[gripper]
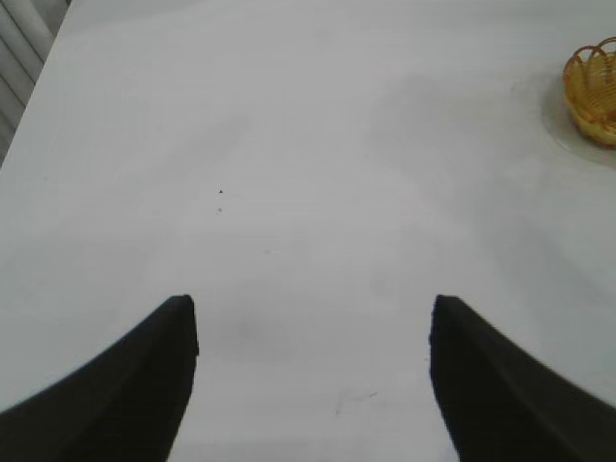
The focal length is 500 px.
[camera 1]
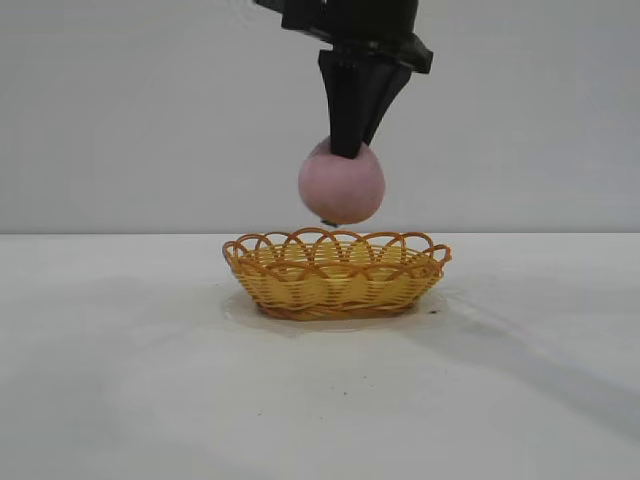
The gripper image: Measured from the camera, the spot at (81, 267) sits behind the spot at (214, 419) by 7.3 centimeters.
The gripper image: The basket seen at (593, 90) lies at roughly 43.3 centimeters from the camera.
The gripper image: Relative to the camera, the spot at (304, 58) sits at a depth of 53.9 centimeters.
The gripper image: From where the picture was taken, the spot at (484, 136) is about 45.8 centimeters away.
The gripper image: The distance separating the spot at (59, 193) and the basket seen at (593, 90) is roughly 48.0 centimeters.
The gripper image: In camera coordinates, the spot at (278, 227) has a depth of 41.8 centimeters.
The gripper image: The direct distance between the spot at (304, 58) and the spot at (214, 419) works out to 37.5 centimeters.
